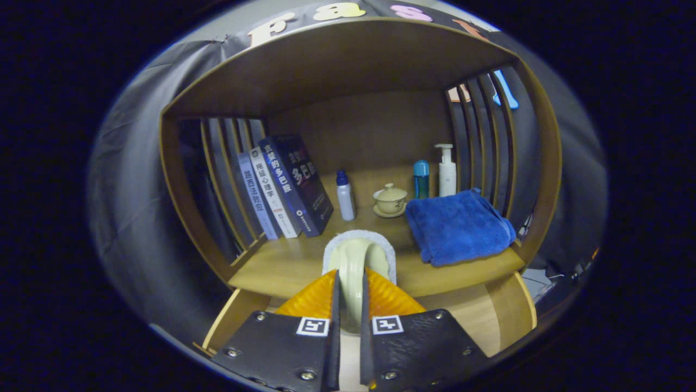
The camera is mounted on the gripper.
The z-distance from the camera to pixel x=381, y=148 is 46.0 cm.
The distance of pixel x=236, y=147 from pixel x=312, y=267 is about 34.2 cm.
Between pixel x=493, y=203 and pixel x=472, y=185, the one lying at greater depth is pixel x=472, y=185.
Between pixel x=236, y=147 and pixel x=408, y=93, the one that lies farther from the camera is pixel x=408, y=93.
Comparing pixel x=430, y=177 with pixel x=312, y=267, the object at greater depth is pixel x=430, y=177.
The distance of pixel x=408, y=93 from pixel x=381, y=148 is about 20.4 cm.
